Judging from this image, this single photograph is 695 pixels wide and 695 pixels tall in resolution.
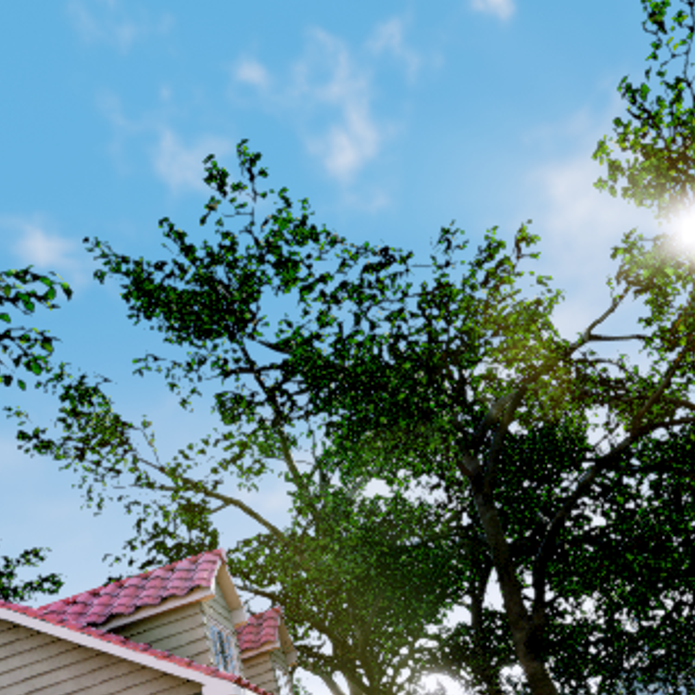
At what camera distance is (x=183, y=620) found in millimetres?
13356

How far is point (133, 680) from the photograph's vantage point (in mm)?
12413

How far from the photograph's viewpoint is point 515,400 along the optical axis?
21.4m

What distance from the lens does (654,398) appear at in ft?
51.8

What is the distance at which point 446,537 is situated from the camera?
71.2ft

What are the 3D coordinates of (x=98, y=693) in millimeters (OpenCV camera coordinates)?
(-4164, 6080, 12396)

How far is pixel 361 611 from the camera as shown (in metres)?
26.7

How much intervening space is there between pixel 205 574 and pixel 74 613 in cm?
254

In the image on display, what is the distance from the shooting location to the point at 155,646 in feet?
43.2

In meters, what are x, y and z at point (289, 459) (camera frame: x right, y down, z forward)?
(-2.75, 6.35, 38.59)

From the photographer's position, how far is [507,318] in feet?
59.0

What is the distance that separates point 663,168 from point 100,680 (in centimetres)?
1476

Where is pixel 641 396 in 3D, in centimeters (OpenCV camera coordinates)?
(937, 159, 2059)

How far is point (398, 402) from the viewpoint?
729 inches
